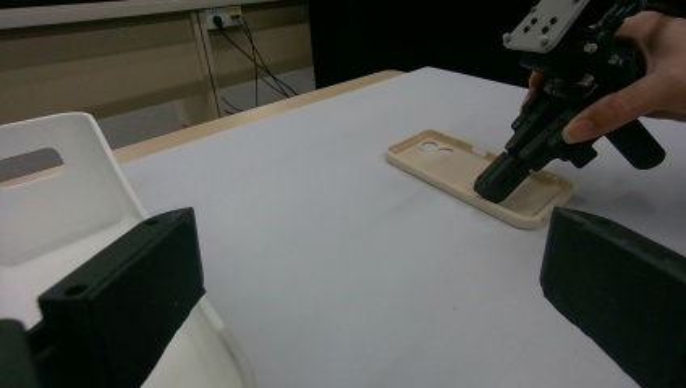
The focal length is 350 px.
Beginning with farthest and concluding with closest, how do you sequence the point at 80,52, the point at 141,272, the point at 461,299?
1. the point at 80,52
2. the point at 461,299
3. the point at 141,272

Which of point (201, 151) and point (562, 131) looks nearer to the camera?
point (562, 131)

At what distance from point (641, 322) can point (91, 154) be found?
12.29 inches

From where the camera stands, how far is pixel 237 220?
297 mm

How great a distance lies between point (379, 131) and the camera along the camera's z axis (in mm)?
444

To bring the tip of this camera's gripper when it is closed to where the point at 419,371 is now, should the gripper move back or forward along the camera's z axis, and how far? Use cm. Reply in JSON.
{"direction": "forward", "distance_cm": 7.4}

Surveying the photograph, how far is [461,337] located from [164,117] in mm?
1775

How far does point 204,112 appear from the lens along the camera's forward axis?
1.755 meters

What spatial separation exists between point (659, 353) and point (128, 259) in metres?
0.097

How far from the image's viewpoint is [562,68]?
248 millimetres

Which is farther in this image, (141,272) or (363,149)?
(363,149)

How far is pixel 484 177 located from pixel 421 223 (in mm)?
66

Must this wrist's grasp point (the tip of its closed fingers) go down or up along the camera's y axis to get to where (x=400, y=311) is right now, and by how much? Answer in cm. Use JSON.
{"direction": "down", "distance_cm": 6.6}

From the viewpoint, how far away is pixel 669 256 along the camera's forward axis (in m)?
0.062

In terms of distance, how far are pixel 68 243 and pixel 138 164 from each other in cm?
13.1

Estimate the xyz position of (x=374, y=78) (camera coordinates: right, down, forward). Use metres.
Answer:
(0.063, -0.229, 0.692)

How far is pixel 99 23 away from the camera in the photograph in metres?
1.277

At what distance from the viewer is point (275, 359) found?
0.633 feet

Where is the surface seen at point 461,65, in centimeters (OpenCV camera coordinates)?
(39.3, -42.5, 115.2)

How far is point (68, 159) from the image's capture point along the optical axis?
0.828 ft

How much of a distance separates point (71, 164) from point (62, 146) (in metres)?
0.015

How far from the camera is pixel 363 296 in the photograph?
22.9cm

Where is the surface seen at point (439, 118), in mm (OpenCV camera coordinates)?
(130, -102, 472)

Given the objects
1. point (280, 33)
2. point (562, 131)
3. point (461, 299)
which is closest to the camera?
point (461, 299)

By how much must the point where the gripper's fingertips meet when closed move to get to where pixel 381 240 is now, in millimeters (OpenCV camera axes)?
(21, 28, 163)

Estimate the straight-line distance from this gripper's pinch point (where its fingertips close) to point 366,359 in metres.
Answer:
0.115

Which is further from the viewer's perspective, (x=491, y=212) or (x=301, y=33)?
(x=301, y=33)
